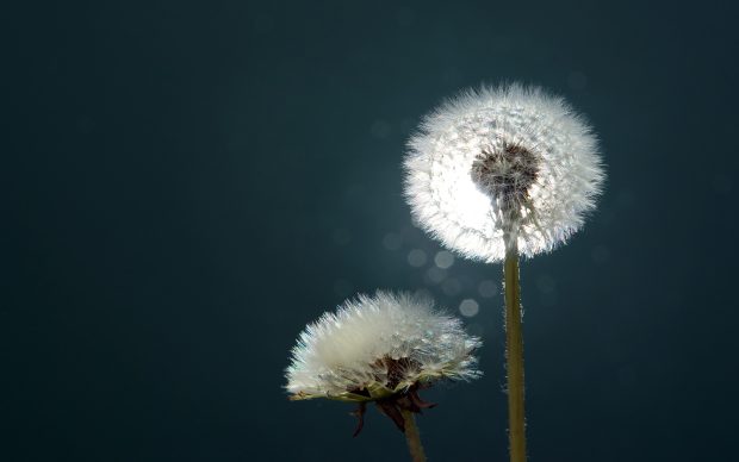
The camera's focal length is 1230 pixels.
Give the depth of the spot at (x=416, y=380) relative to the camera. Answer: The camera is 242 mm from the spot at (x=416, y=380).
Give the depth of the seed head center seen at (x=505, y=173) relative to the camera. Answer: The camera is 268 mm from the seed head center seen at (x=505, y=173).
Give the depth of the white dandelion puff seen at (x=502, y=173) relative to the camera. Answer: The camera is 268 mm from the white dandelion puff seen at (x=502, y=173).
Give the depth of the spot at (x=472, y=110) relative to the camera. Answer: The camera is 285 mm from the spot at (x=472, y=110).
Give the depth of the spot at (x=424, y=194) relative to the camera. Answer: The camera is 298 mm from the spot at (x=424, y=194).
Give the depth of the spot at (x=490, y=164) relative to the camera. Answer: The camera is 273 mm from the spot at (x=490, y=164).
